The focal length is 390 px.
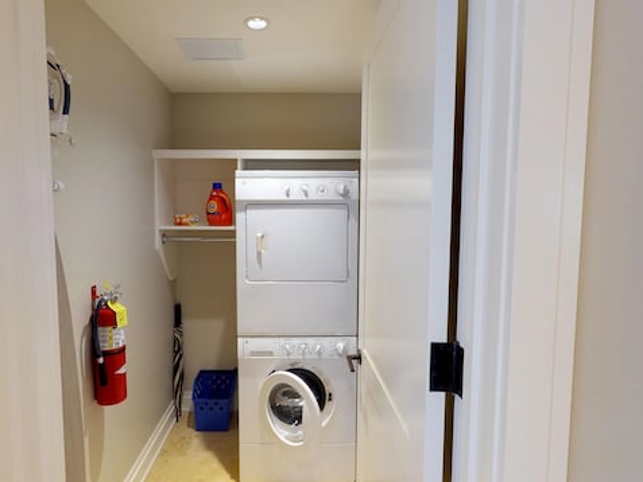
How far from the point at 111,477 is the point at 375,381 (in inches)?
54.6

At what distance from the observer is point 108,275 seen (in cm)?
172

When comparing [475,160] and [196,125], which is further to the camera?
[196,125]

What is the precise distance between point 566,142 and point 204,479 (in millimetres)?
2414

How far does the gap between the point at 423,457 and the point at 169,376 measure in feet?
7.51

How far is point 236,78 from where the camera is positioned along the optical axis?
249 cm

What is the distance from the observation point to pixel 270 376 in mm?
2061

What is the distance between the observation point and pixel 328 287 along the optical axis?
2188 mm

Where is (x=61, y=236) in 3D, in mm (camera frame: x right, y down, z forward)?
(-954, -17, 1361)

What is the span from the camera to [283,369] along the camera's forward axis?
2.14m

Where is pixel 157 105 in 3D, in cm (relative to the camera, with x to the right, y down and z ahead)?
(-104, -86, 241)

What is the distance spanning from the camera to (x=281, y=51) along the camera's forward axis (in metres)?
2.09

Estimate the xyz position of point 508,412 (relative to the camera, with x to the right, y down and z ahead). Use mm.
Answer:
(286, 266, 638)

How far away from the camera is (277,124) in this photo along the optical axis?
111 inches

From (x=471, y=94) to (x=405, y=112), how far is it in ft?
0.93

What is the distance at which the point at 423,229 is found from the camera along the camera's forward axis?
815 millimetres

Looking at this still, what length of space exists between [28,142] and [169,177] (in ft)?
6.67

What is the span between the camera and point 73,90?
1.43 m

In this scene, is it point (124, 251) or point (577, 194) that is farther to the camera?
point (124, 251)

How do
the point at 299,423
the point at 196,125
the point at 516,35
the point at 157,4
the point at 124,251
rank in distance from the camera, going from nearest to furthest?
the point at 516,35
the point at 157,4
the point at 124,251
the point at 299,423
the point at 196,125

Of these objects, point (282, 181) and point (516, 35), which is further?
point (282, 181)

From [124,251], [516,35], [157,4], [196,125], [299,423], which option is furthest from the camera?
[196,125]

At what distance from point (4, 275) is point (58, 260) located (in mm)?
857
